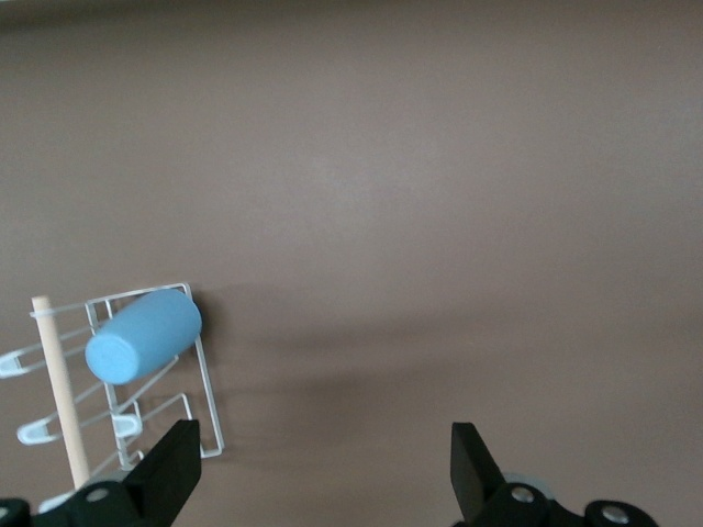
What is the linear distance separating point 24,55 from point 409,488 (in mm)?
741

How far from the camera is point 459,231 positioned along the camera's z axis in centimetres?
53.9

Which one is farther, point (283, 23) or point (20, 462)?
point (20, 462)

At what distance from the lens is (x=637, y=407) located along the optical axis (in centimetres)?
55.1

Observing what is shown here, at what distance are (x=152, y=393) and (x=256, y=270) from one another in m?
0.215

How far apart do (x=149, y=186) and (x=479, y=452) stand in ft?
1.752

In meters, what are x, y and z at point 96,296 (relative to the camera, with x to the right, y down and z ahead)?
(-0.337, 0.037, 0.549)

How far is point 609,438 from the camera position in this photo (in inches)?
21.83

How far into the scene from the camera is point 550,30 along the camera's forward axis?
520mm

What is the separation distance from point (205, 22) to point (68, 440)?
19.27 inches

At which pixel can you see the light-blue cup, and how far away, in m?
(144, 334), 0.421 m

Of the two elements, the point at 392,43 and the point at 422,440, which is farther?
the point at 422,440

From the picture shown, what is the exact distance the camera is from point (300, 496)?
1.854ft

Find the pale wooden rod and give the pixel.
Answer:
(60, 394)

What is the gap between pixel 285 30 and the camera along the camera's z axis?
0.524 metres

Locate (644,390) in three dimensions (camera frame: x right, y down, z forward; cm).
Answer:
(37.7, 15.9, 55.0)

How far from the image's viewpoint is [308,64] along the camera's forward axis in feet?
1.727

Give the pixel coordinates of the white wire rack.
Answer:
(208,405)

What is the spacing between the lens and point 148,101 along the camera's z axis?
1.745 feet
